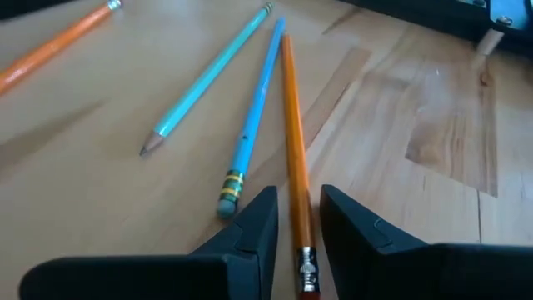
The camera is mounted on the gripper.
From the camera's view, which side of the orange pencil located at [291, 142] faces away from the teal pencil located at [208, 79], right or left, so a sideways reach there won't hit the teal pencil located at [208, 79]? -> right
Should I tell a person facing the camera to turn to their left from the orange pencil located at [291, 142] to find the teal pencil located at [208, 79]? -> no
